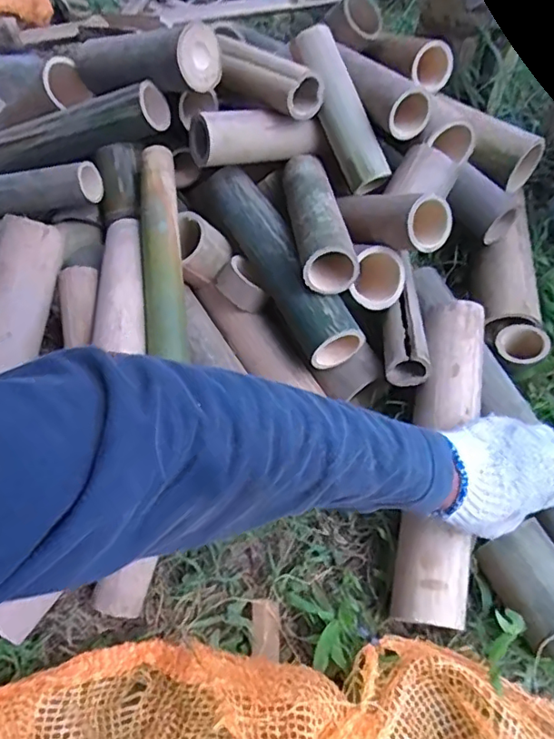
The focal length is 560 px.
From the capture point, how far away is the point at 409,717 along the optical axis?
0.450m

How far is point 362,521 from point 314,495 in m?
0.240

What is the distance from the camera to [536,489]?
1.413 ft

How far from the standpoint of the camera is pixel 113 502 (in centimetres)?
23.4

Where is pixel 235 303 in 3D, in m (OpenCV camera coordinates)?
(-0.048, -0.076, 0.651)

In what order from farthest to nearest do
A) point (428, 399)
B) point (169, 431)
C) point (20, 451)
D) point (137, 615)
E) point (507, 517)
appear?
point (428, 399) → point (137, 615) → point (507, 517) → point (169, 431) → point (20, 451)

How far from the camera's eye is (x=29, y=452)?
0.681 ft

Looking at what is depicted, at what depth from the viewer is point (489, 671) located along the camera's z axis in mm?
452

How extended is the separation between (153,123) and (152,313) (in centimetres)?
22.2

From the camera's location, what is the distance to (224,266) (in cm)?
64.8

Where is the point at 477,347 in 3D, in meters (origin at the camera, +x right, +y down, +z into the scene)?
(0.204, -0.023, 0.571)

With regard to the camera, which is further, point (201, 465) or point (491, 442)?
point (491, 442)

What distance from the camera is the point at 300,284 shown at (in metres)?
0.573

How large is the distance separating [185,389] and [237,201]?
0.429 m

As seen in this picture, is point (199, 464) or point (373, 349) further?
point (373, 349)

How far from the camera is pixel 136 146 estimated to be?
0.650 m

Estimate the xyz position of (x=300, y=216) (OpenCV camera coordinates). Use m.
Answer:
(0.024, -0.159, 0.584)

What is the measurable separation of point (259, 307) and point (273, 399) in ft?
1.095

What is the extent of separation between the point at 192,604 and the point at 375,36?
0.760 m

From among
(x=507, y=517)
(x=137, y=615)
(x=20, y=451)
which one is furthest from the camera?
(x=137, y=615)

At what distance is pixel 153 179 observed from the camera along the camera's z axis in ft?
2.019

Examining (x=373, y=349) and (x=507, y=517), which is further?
(x=373, y=349)
